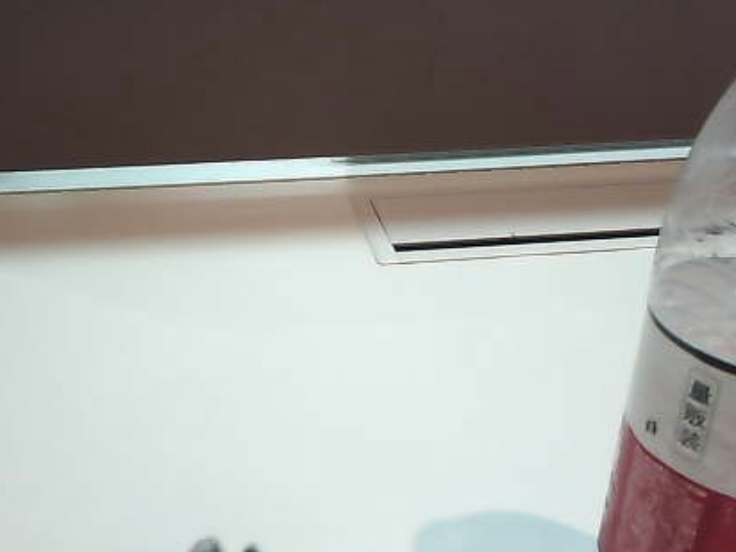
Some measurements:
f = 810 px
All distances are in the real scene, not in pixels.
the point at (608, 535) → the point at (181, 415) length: 21.0 cm
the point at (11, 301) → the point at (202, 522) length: 22.9 cm
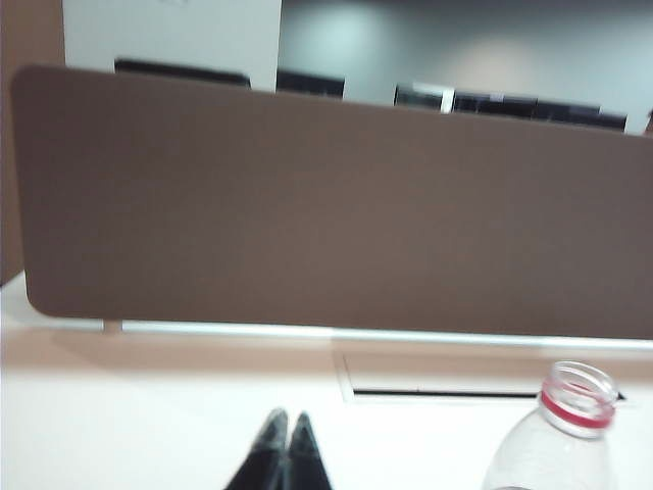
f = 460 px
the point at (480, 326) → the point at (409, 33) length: 354.3 cm
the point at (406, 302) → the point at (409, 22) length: 357.7 cm
